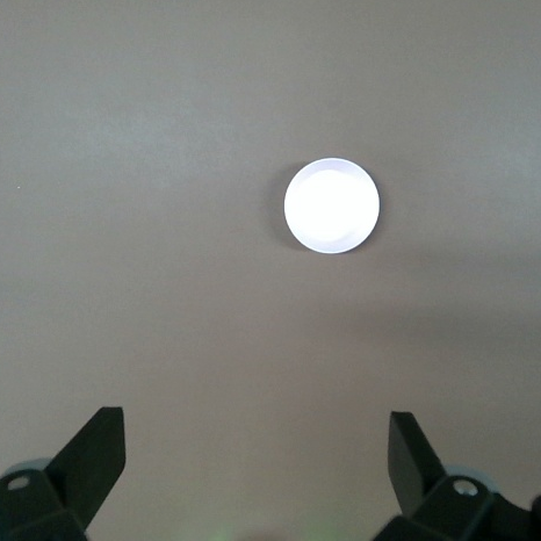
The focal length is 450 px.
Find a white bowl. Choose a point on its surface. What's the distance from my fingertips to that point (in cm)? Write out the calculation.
Where the fingertips would meet: pixel (257, 437), depth: about 16.4 cm
White bowl: pixel (331, 206), depth: about 60.9 cm
Ahead = object depth - fingertip depth = 60.9 - 16.4 = 44.5 cm
Right of the fingertips: about 7.2 cm
Down from the fingertips: about -14.5 cm
Straight-line distance = sqrt(ahead^2 + right^2 + down^2) = sqrt(44.5^2 + 7.2^2 + (-14.5)^2) = 47.4 cm
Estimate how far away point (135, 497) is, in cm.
68.9
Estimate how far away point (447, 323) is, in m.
0.625
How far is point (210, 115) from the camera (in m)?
0.597
